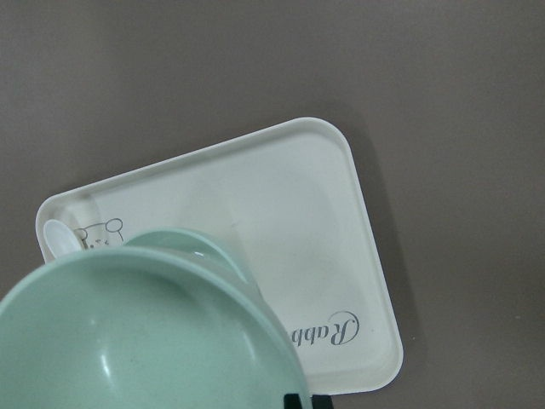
- How far does pixel x=82, y=256 lie from the point of view of this shot? Roughly is fine. Answer in a sentence.
- It's about 191mm away.
- Distance of pixel x=460, y=369 from the lens? Roughly is fine. Tell me briefly.
- 300mm or so.
- Say which is nearer to the lens: pixel x=47, y=79 or pixel x=478, y=323. Answer in a sentence.
- Pixel x=478, y=323 is nearer.
- Pixel x=82, y=256 to pixel x=47, y=79, how far? Roughly is fine. Tell me briefly.
- Around 253mm, point to point.
- Estimate the camera's range to pixel x=504, y=54. Roughly is fine. Tell me briefly.
- Maybe 265mm.
